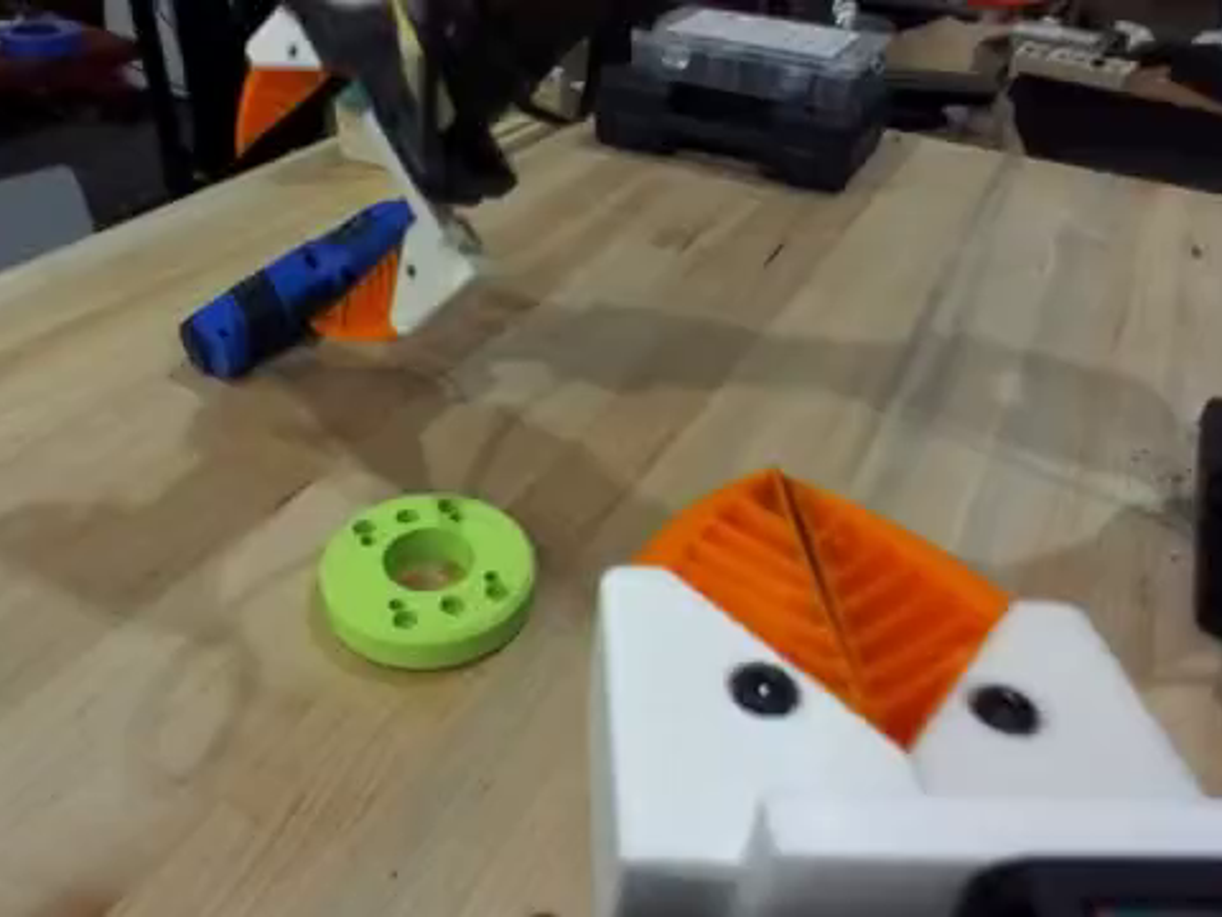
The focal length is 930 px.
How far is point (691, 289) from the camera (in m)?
0.629
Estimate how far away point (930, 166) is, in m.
0.836
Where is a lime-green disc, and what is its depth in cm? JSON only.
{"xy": [426, 574], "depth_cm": 39.9}
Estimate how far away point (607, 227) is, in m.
0.706
